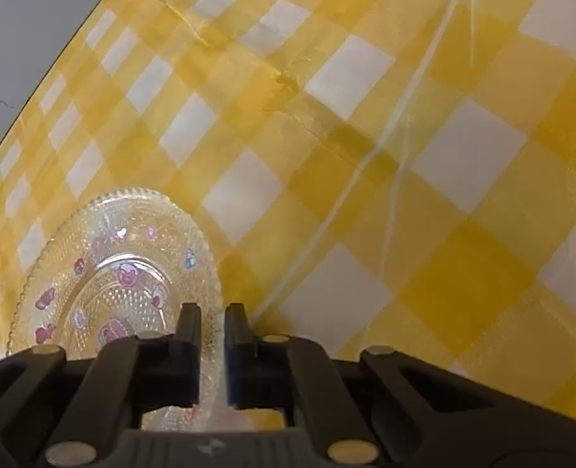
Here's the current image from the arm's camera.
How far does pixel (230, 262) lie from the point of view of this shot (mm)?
Depth: 177 mm.
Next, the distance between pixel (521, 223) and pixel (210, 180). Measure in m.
roughly 0.125 m
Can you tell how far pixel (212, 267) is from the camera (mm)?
The depth is 170 mm.
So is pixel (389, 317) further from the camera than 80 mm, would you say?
yes
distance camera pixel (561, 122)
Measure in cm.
I'd estimate 12.7 cm.
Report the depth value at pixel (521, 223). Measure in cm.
12.8 cm from the camera.
